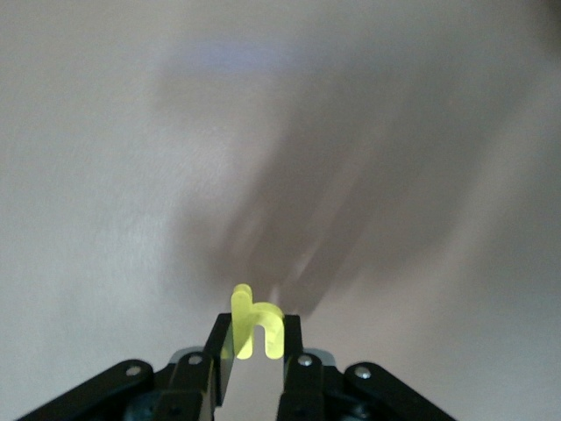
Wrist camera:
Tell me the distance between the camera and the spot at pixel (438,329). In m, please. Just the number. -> 0.185
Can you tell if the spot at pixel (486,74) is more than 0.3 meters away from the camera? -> no
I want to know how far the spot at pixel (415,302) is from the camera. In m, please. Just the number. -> 0.180
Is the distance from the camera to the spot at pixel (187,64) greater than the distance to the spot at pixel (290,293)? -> no
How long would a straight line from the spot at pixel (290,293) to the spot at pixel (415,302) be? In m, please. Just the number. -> 0.067
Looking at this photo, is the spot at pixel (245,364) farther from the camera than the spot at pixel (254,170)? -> yes
